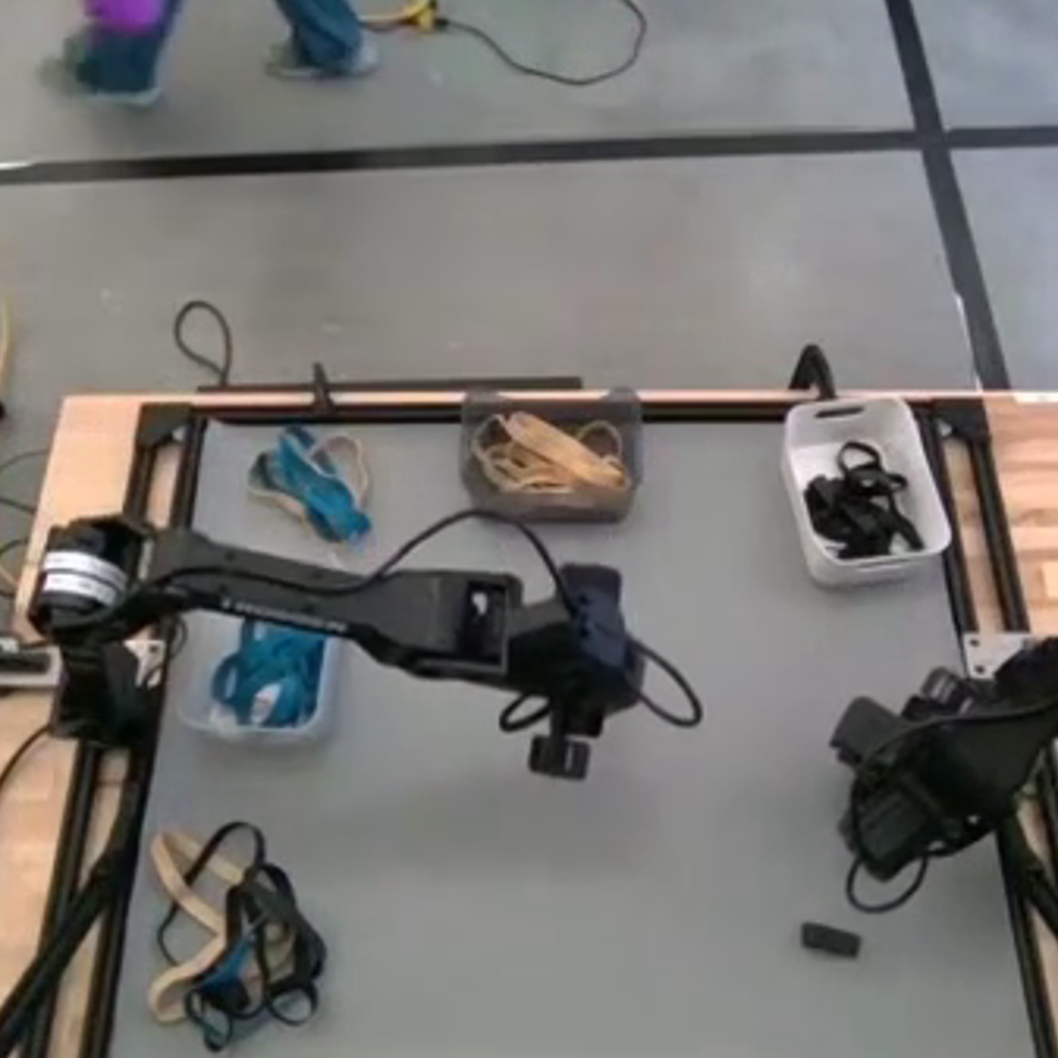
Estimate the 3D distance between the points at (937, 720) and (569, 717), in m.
0.35
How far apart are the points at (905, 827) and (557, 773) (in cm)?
28.1
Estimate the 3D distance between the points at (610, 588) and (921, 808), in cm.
30.5
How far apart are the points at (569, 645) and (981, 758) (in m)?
0.32
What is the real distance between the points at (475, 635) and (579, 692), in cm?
10.0
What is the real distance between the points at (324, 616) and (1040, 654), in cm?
63.0
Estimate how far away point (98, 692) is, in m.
0.88
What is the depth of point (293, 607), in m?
0.69
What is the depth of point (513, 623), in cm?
74.5
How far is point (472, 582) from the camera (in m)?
0.76
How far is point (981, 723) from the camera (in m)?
0.74
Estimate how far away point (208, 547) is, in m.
0.68
